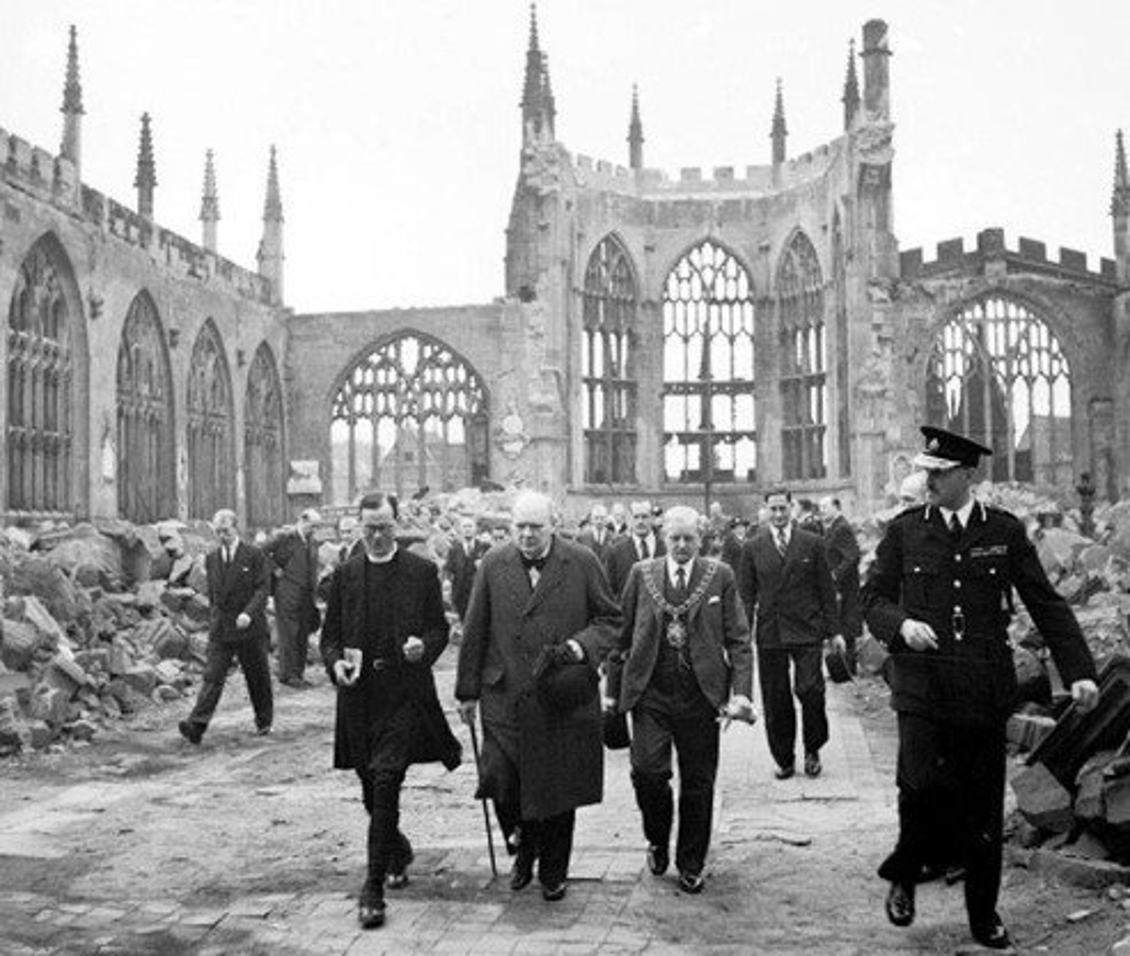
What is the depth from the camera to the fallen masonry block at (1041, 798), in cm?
639.5
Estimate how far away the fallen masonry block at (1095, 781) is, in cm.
605.9
